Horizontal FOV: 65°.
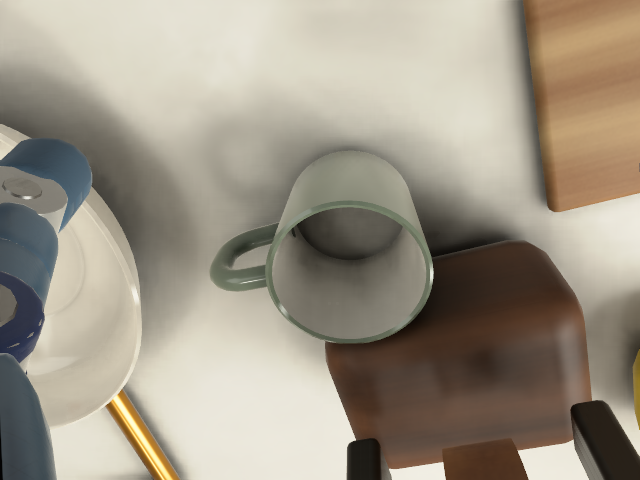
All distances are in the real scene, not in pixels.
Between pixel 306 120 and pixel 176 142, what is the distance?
7.4 centimetres

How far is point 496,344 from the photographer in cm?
23.1

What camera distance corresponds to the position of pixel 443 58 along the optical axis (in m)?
0.249

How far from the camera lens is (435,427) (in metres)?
0.256

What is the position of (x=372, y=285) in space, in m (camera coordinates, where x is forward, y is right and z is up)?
(0.270, 0.028, -0.025)

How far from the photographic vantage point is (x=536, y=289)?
234mm

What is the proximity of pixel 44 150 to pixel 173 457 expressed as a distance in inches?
13.93

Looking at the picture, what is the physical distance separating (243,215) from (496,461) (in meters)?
0.187

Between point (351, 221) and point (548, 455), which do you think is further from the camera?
point (548, 455)

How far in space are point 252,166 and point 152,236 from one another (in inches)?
3.15

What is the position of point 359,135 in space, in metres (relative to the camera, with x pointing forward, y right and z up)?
(0.270, 0.021, 0.057)

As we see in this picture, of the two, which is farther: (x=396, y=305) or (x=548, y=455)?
(x=548, y=455)

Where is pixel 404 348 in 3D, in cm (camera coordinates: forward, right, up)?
(23.8, 4.0, -5.2)

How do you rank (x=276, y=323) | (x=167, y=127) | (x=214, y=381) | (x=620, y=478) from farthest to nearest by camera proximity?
(x=214, y=381) → (x=276, y=323) → (x=167, y=127) → (x=620, y=478)

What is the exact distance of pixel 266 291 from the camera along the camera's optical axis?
32.0 centimetres

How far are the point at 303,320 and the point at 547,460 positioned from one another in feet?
0.851

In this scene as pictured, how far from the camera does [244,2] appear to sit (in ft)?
0.797

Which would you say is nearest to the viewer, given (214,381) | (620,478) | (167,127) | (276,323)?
(620,478)

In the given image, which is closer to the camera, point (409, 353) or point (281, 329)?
point (409, 353)

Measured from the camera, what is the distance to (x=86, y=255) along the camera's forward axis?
0.306 metres

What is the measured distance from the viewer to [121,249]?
251 mm

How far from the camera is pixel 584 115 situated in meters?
0.248

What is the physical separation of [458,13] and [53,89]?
21.4 centimetres
